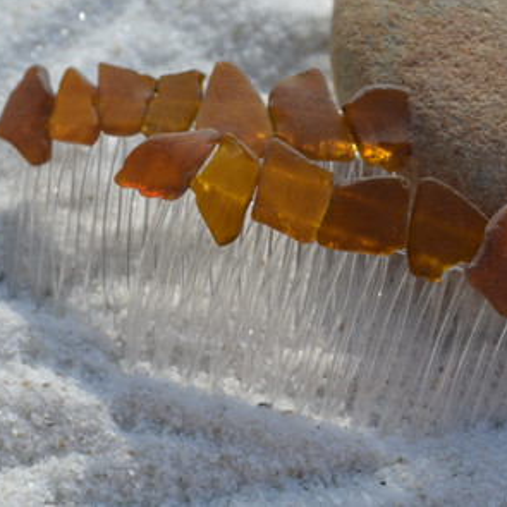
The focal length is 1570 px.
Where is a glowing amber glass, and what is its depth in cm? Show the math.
Pixel: (226, 188)
Opposite edges: (217, 243), (234, 138)
Apparent size = sqrt((234 - 217)^2 + (243 - 138)^2) = 106 px
Actual size: about 1.8 cm
Distance = focal length * actual size / apparent size = 1570 * 1.8 / 106 = 26.7 cm
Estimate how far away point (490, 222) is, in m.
0.263
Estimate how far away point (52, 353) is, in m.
0.280
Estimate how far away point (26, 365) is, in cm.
27.8
